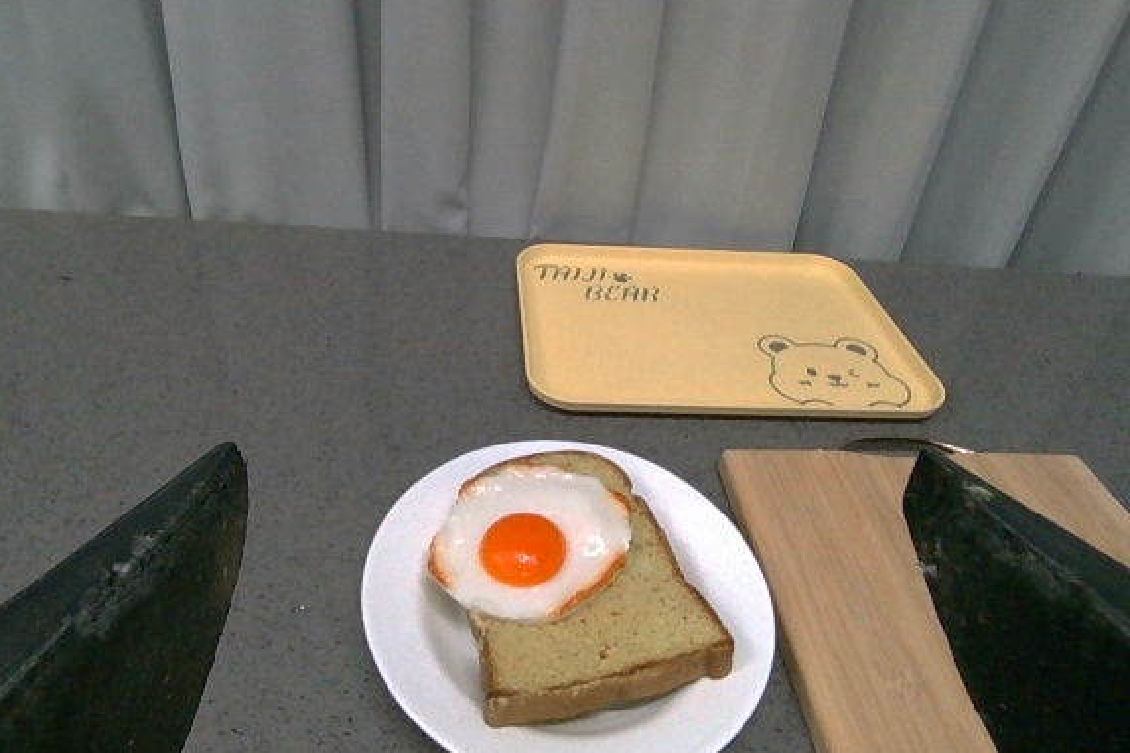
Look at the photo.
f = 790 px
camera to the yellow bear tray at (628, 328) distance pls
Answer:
0.638 m
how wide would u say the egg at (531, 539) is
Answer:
0.087 m
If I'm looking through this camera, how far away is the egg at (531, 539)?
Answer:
0.365 m
